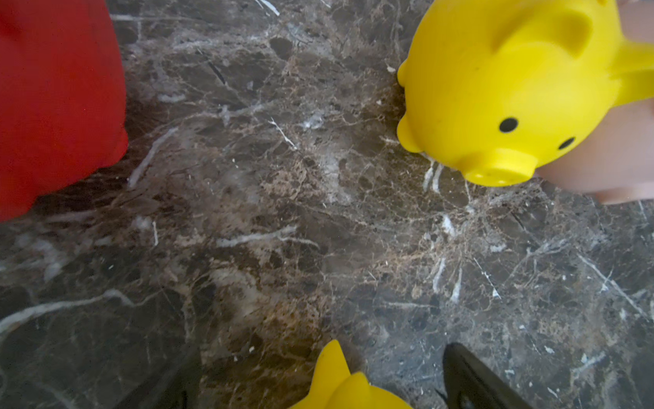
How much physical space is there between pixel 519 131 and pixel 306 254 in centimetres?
12.7

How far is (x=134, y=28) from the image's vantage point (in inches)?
6.31

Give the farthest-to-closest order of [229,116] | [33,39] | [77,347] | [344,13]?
[344,13]
[229,116]
[77,347]
[33,39]

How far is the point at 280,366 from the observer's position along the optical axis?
145 millimetres

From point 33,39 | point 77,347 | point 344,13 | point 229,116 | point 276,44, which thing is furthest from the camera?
point 344,13

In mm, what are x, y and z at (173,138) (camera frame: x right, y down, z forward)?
(-92, -37, 154)

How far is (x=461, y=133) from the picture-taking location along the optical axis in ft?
0.466

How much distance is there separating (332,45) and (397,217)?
130mm

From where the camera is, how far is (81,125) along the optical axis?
92 millimetres

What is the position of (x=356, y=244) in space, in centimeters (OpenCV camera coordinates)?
(1.9, 2.5, 17.3)

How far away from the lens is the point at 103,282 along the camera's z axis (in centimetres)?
13.0

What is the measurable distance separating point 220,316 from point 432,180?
6.64 inches

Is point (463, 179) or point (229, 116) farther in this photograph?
point (463, 179)

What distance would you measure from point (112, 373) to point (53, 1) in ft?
0.476

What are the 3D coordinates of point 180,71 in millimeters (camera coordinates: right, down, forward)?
(-93, -78, 163)

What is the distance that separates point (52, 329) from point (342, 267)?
151 mm

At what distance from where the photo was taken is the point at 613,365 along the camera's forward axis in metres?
0.214

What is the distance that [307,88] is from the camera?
18.6 centimetres

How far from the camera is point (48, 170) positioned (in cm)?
9.1

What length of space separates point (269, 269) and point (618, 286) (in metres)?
0.304

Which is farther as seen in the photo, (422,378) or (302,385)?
(422,378)

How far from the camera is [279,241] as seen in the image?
0.522 ft

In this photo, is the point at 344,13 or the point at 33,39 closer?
the point at 33,39
